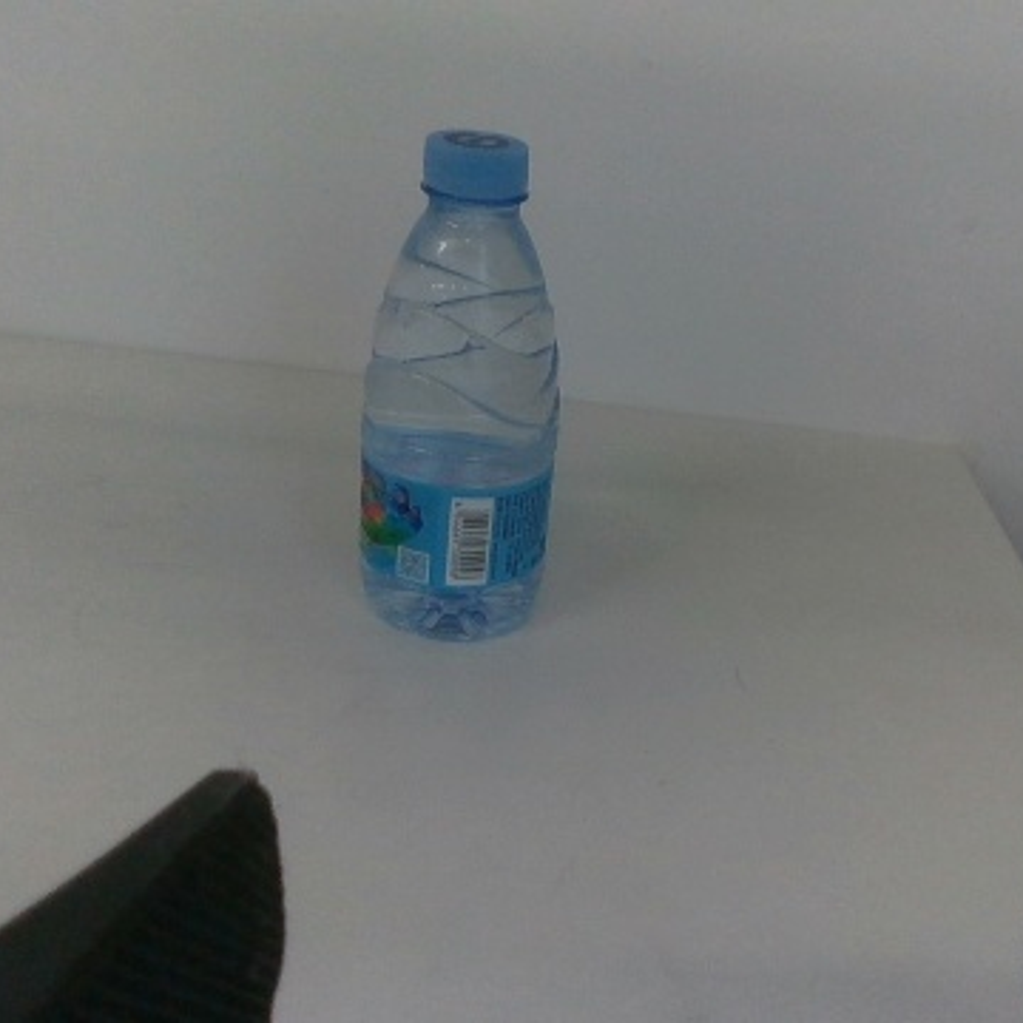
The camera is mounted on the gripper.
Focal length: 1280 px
[INFO] the bottle at (461, 382) - width: 0.06 m.
[INFO] the bottle at (461, 382) estimated length: 0.17 m.
